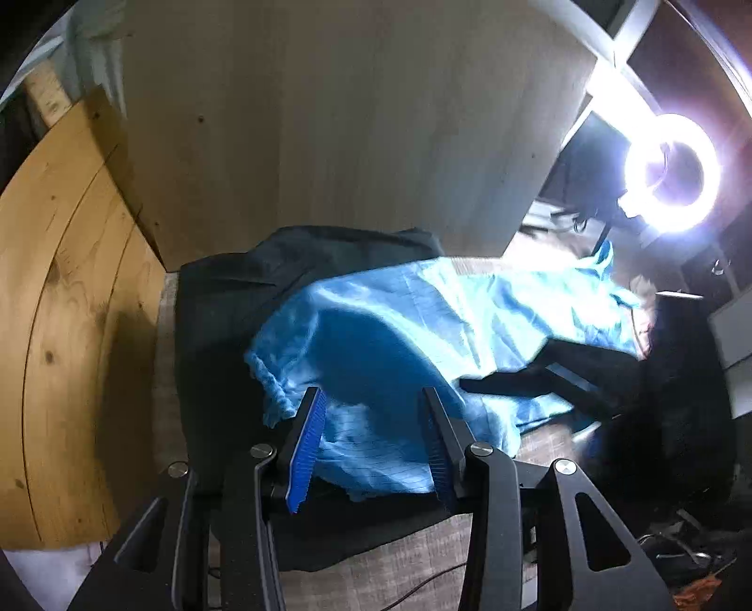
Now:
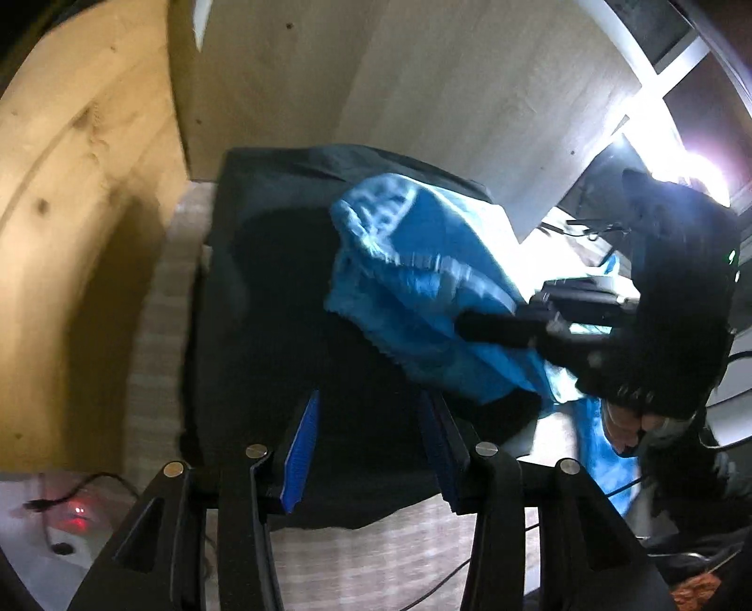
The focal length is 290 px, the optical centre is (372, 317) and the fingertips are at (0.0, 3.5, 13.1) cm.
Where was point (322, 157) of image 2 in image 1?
[253, 263]
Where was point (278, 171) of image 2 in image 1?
[215, 291]
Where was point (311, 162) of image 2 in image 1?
[243, 272]
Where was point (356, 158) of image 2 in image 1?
[286, 252]
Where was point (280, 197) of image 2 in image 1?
[217, 322]
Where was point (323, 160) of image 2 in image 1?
[254, 266]
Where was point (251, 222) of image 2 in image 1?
[196, 354]
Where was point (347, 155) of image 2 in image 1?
[277, 251]
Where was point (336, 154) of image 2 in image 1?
[266, 255]
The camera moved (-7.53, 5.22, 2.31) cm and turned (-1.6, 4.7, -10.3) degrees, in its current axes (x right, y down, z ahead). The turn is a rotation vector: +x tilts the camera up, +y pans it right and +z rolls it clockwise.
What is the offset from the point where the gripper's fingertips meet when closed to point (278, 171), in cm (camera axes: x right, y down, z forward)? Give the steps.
Same point in image 1: (215, 291)
Lens distortion: too large to triangulate
Estimated depth ≈ 18.8 cm
Right of the camera ≈ -6.9 cm
Down from the camera ≈ -10.9 cm
Offset = (right, down, depth) - fingertips = (-6.9, -10.9, 18.8) - (0.0, 3.5, 13.1) = (-6.9, -14.4, 5.7) cm
Between the fingers? no
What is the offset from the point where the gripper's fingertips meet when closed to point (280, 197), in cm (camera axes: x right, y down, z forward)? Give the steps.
Same point in image 1: (217, 322)
Lens distortion: too large to triangulate
Estimated depth ≈ 17.9 cm
Right of the camera ≈ -6.2 cm
Down from the camera ≈ -8.2 cm
Offset = (right, down, depth) - fingertips = (-6.2, -8.2, 17.9) - (0.0, 3.5, 13.1) = (-6.2, -11.7, 4.8) cm
Between the fingers? no
